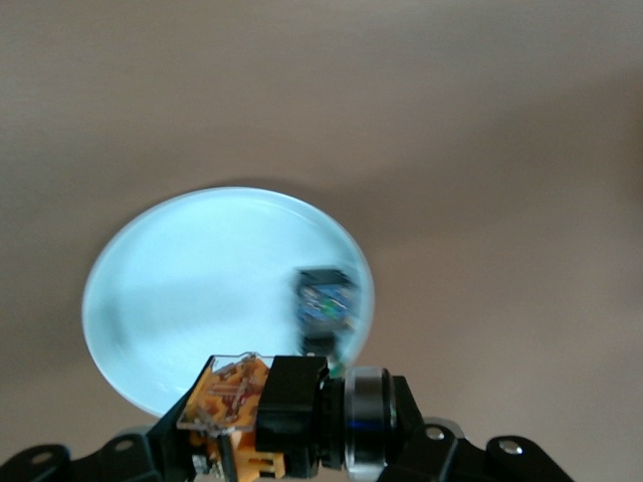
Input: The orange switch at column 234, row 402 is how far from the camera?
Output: roughly 12.3cm
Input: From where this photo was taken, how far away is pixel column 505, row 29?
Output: roughly 24.7cm
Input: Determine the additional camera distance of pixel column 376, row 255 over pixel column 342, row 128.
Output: roughly 4.5cm
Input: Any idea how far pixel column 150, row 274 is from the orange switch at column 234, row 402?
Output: roughly 15.3cm
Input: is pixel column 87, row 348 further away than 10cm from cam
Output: yep
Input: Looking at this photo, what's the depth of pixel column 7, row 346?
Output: roughly 24.2cm
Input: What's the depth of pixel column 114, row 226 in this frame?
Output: roughly 23.1cm
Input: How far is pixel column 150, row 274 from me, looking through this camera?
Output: roughly 24.7cm
